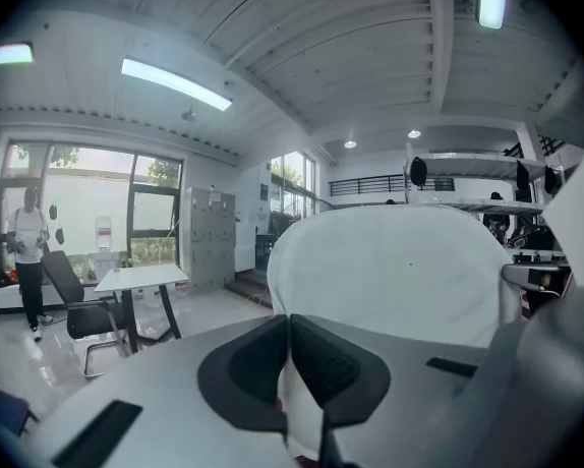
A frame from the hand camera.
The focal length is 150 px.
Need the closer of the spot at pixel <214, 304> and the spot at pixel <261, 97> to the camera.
The spot at pixel <261, 97>, by the look of it.

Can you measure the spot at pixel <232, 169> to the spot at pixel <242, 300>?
roughly 3.04 m

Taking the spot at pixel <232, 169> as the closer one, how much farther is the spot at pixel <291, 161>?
Looks like 1.99 m.

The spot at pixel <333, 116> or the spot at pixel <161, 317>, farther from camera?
That's the spot at pixel <333, 116>.

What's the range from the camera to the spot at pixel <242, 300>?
Estimated at 2.47 m.

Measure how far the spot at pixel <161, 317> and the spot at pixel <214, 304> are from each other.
Around 0.84 m, point to point.

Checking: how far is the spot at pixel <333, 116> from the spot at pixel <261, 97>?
About 1.23 m, straight-line.

